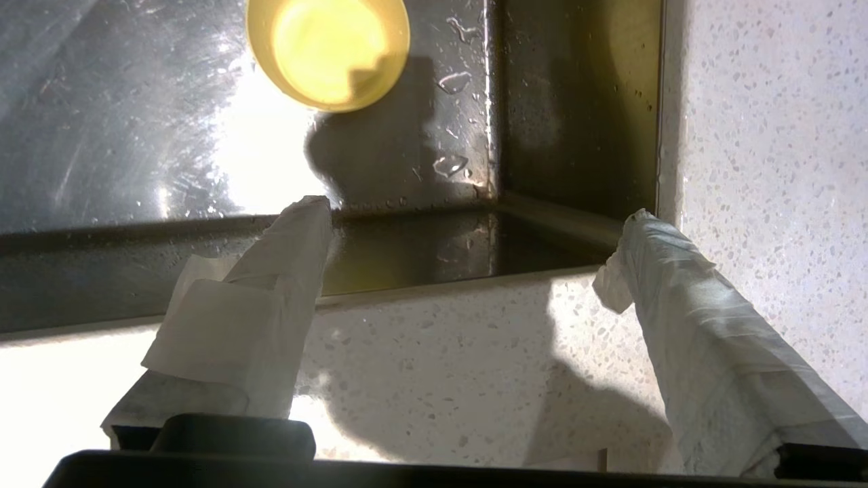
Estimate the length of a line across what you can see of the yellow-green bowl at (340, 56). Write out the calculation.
Real span ≈ 12.5 cm
Edges: (254, 56), (407, 56)
Span in the image = 407 − 254 = 153 px
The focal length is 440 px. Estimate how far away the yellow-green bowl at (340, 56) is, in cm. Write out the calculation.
Distance from the camera = focal length × real span ÷ span in the image = 440 × 12.5 ÷ 153 = 35.9 cm
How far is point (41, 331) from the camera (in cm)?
16.9
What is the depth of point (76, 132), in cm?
34.4
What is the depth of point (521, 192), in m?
0.384
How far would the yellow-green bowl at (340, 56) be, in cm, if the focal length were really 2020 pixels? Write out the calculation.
Distance from the camera = focal length × real span ÷ span in the image = 2020 × 12.5 ÷ 153 = 165.0 cm
